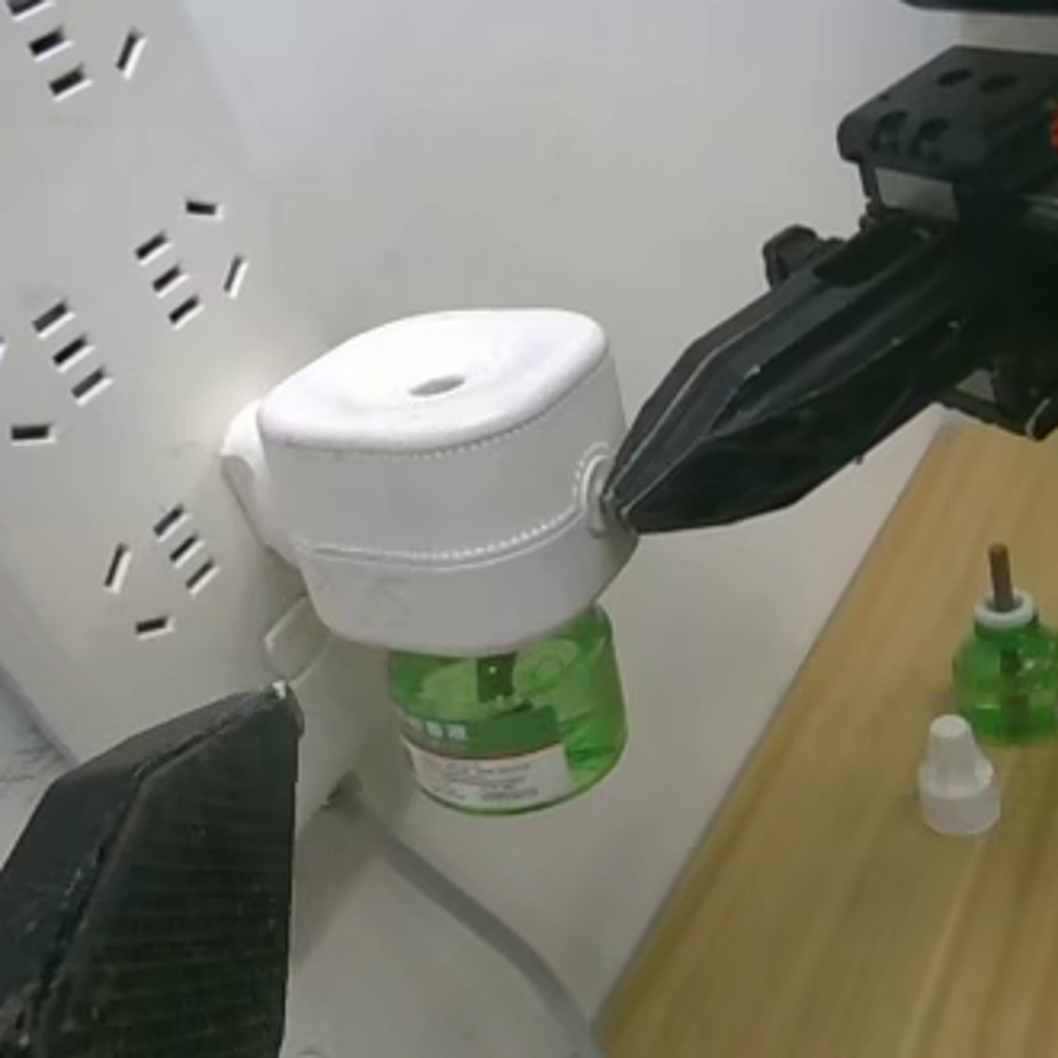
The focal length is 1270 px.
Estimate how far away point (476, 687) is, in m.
0.209
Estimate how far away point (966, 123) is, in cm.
20.5
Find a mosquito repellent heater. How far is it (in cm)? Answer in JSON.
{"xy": [440, 460], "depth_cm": 18.6}
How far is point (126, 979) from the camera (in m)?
0.073
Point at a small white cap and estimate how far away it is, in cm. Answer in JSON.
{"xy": [953, 774], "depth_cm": 42.9}
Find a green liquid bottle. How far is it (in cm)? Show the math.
Location: (501, 726)
Edges: (408, 746), (620, 695)
Size in the image = √((620 − 408)² + (746 − 695)²) = 218 px
Physical size ≈ 3.8 cm
Distance = focal length × physical size ÷ size in the image = 1270 × 3.8 ÷ 218 = 22.1 cm
